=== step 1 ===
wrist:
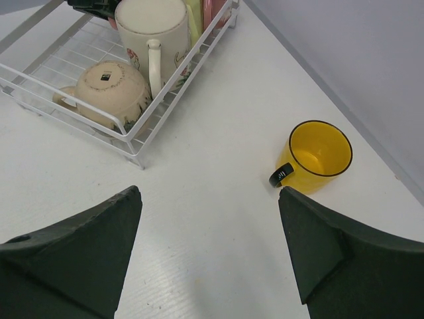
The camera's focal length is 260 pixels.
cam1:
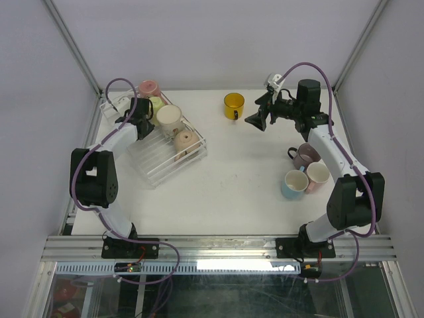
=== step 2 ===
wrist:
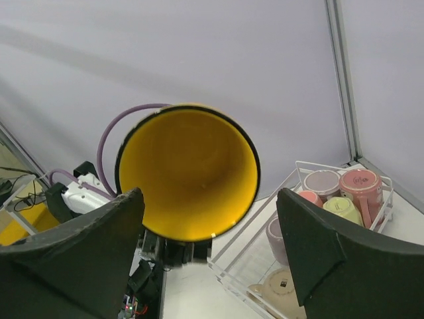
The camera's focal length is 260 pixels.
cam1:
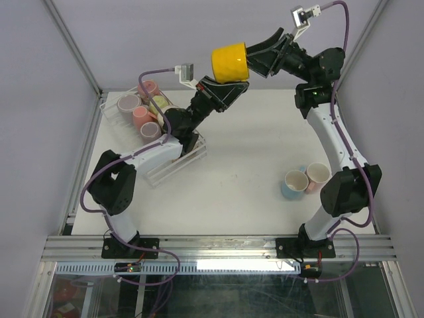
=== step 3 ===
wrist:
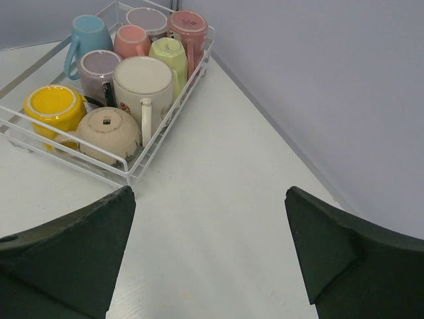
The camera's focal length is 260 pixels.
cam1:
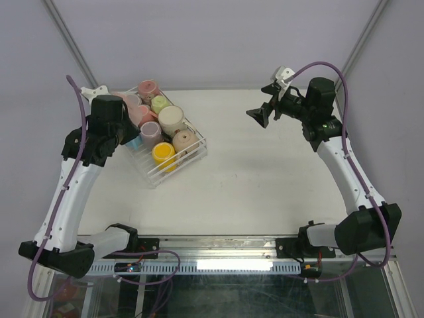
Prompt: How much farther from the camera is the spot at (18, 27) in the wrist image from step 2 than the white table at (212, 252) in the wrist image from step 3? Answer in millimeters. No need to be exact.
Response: 200 millimeters

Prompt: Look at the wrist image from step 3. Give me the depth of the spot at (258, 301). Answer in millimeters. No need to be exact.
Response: approx. 424 millimeters

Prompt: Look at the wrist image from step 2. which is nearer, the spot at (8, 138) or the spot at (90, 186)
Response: the spot at (90, 186)

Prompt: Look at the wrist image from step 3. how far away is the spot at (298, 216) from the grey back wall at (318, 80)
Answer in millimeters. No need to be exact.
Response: approx. 475 millimeters

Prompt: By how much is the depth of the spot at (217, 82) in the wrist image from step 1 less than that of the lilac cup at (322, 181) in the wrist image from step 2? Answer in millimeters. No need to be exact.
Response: 152 millimeters

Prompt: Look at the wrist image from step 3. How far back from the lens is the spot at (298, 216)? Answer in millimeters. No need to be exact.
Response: approx. 127 millimeters

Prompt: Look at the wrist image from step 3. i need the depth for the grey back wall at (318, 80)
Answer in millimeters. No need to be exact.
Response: approx. 525 millimeters

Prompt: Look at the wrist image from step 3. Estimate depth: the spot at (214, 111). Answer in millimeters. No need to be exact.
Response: approx. 635 millimeters

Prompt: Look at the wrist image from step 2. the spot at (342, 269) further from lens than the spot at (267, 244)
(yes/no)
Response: no

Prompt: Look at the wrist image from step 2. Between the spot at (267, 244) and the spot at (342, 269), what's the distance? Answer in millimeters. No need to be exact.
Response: approx. 694 millimeters

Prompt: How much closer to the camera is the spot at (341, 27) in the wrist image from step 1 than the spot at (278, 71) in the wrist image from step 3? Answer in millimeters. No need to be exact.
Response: 151 millimeters

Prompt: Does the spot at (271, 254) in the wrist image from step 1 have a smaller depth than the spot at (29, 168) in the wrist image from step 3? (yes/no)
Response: yes

